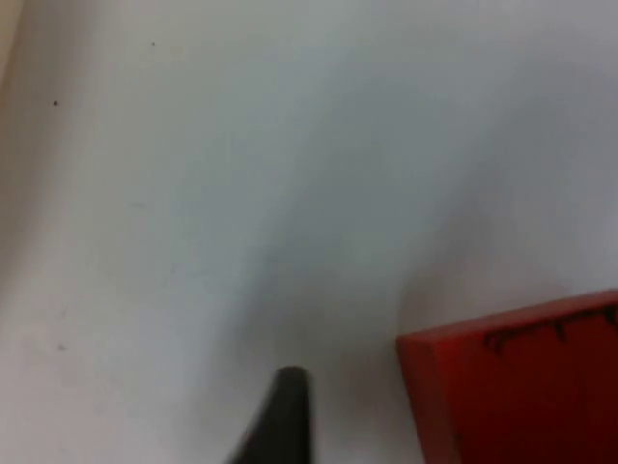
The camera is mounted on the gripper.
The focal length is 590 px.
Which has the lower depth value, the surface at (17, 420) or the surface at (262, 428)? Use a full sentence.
Of the surface at (17, 420) and the surface at (262, 428), the lower depth value goes to the surface at (262, 428).

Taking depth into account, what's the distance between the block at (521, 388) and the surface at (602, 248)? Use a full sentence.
distance from the block at (521, 388) to the surface at (602, 248) is roughly 7.4 cm

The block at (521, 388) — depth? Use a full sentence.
The block at (521, 388) lies at roughly 10.1 cm from the camera.

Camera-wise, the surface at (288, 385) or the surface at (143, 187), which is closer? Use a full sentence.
The nearer to the camera, of the surface at (288, 385) and the surface at (143, 187), is the surface at (288, 385).

